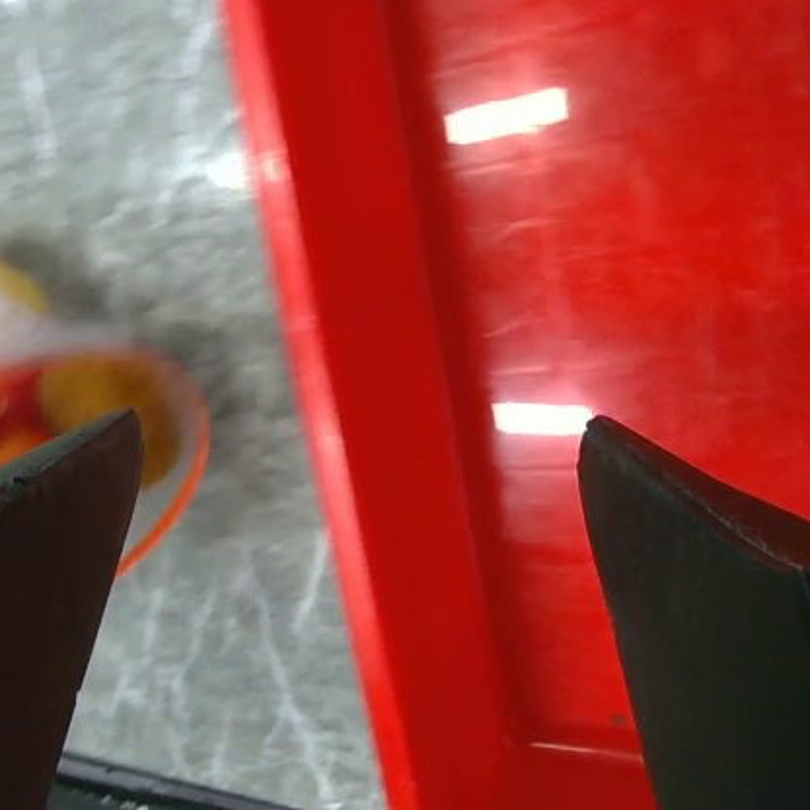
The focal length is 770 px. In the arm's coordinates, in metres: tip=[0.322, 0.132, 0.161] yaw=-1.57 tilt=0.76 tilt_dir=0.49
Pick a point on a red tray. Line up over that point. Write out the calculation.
Red tray: at (627, 148)
Where the gripper would land: (535, 310)
Gap right in the picture: about 0.029 m
Gap up in the picture: about 0.057 m
Picture right, in the arm's axes = (cos(yaw), sin(yaw)) = (cos(-1.57), sin(-1.57)) = (0.001, -1.000)
Picture up, in the arm's axes = (-sin(yaw), cos(yaw)) = (1.000, 0.001)
Move = gap right * picture right + gap up * picture up = 0.029 * (0.001, -1.000) + 0.057 * (1.000, 0.001) = (0.057, -0.029) m
Target = tip + move = (0.322, 0.132) + (0.057, -0.029) = (0.379, 0.103) m
Length of the move = sqrt(0.057^2 + (-0.029)^2) = 0.064 m
Lined up before moving (within 0.02 m)? 0.064 >= 0.02, so no
